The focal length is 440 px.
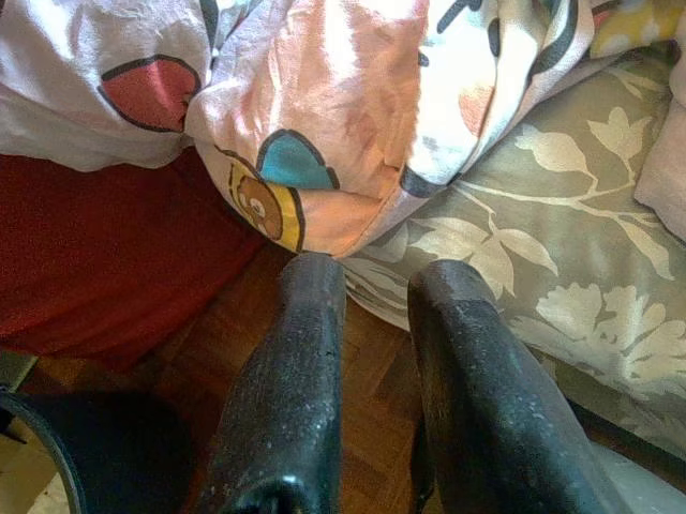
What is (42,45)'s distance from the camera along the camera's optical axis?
238 mm

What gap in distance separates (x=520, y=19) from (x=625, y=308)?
6.73 inches

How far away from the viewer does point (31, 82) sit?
0.248 meters

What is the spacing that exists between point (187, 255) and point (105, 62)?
34.4 cm

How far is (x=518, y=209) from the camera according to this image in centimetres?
25.5

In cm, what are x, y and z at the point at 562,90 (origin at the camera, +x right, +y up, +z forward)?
(12.5, 9.6, 24.2)

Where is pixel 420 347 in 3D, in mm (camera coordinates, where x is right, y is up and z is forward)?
(15, -18, 86)

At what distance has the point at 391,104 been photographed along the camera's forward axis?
21.5cm

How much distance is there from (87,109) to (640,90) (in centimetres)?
32.2

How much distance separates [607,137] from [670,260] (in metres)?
0.077

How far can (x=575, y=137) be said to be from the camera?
24.5cm

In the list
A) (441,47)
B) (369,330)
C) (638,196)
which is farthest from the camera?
(369,330)

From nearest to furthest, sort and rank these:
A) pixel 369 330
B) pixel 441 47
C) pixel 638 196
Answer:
pixel 441 47
pixel 638 196
pixel 369 330

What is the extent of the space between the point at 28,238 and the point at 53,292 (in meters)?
0.083

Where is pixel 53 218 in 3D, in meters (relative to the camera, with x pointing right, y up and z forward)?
(-0.265, 0.036, 0.391)

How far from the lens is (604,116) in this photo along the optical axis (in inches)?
9.44

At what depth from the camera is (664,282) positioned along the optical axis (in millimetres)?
238

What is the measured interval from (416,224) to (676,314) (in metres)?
0.156

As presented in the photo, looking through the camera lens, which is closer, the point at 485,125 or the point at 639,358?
the point at 485,125

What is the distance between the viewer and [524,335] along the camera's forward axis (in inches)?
11.49

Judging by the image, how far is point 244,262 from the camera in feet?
2.213

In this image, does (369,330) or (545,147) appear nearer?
(545,147)

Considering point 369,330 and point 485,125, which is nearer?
point 485,125
